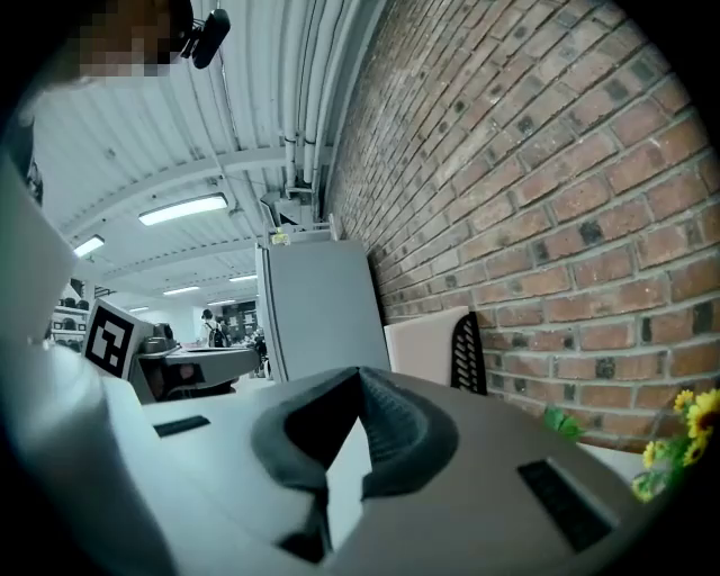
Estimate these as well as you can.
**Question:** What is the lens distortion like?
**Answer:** Strong fisheye curvature with dark corners.

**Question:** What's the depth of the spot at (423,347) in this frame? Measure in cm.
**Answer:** 36.2 centimeters

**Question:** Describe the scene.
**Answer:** A fisheye view shows an indoor workspace with a brick wall on the right and a pale ribbed ceiling with lights and pipes. A grey and black device fills the foreground, with yellow flowers at the lower right. Behind it are a tall grey cabinet-like object, a desk and a person in the distance.

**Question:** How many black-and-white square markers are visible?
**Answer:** There is one black-and-white square marker.

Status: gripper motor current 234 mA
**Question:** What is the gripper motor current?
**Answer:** The gripper motor current is 234 mA.

